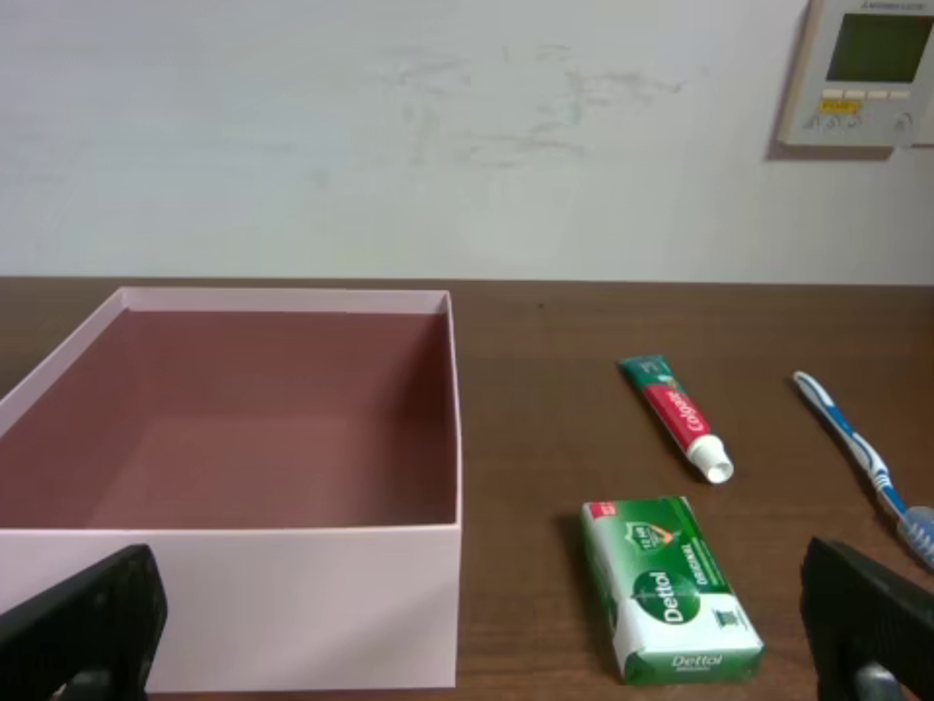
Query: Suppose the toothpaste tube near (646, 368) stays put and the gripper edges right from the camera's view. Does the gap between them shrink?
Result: yes
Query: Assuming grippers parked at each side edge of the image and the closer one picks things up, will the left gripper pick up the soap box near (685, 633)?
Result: no
